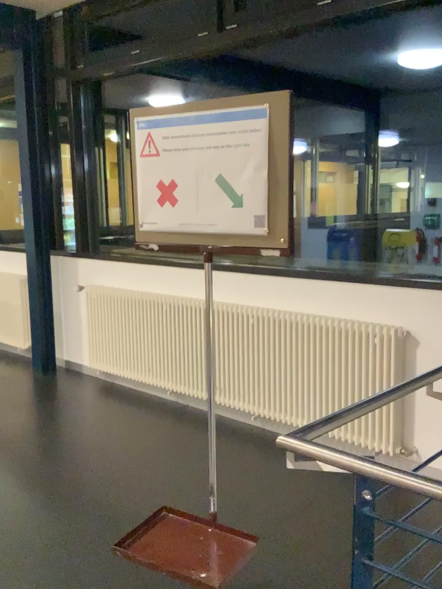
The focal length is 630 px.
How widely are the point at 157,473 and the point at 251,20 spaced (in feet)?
9.55

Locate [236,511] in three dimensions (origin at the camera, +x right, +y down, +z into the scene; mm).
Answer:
(79, 1094, 3155)

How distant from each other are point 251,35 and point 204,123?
2.92 meters

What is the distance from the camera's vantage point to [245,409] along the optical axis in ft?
14.3

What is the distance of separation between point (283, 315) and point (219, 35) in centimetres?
200

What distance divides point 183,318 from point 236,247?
3.14m

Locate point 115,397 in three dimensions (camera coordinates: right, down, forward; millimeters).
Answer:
(-826, 811, 4948)

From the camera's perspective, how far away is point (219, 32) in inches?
171

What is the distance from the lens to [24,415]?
455 centimetres

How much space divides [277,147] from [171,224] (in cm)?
37

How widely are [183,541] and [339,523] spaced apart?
1566 millimetres

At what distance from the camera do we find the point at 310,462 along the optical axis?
5.00ft

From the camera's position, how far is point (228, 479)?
3524mm

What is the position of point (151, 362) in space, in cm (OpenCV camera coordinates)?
(-55, 54, 497)

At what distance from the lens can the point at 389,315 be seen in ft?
11.8

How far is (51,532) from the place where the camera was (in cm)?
298

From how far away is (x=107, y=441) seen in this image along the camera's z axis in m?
4.08

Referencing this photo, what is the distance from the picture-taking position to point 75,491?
134 inches
